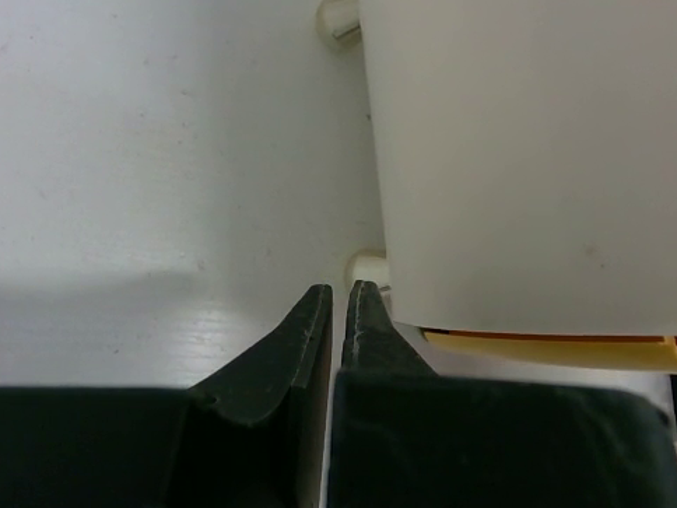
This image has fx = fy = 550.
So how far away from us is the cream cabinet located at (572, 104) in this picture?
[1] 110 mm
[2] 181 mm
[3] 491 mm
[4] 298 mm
1
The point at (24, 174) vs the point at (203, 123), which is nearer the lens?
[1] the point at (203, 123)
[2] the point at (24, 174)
2
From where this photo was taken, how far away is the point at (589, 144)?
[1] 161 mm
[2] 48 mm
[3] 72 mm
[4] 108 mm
4
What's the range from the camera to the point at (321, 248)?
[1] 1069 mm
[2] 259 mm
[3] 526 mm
2
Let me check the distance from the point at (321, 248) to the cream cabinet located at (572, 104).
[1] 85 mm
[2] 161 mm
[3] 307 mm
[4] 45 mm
2
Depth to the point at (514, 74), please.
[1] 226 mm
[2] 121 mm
2
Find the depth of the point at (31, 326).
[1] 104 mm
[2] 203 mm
2
